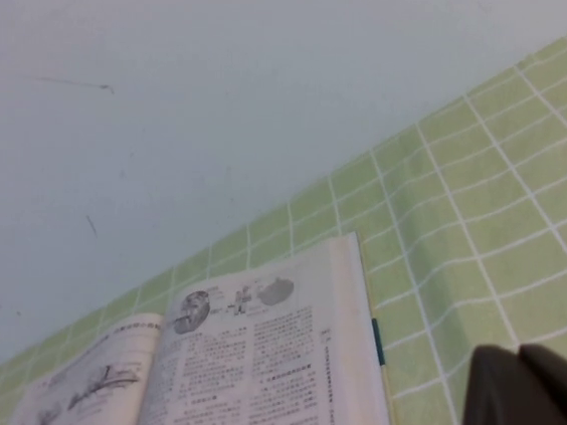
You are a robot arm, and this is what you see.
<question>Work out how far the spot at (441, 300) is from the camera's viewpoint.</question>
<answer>41cm.</answer>
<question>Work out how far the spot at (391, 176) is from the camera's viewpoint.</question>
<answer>55cm.</answer>
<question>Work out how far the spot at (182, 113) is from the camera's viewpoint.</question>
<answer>55cm.</answer>
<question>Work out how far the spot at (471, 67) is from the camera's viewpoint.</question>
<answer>57cm.</answer>
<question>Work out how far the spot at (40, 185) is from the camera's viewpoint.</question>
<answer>57cm.</answer>
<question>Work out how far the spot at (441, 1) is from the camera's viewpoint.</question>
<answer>53cm.</answer>
